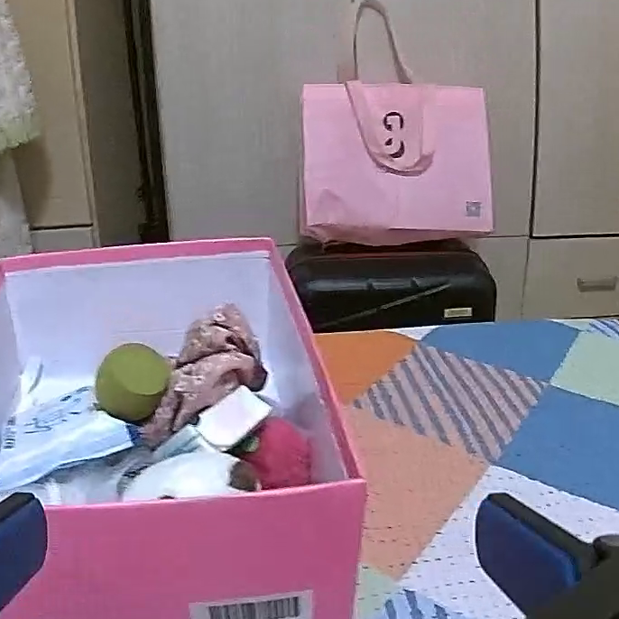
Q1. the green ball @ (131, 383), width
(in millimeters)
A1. 39 mm.

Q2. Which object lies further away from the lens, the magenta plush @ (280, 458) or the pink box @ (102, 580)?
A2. The magenta plush.

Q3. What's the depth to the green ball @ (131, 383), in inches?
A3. 14 in.

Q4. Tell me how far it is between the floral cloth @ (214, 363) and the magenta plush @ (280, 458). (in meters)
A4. 0.06 m.

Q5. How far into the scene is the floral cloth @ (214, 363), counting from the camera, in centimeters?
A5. 35 cm.

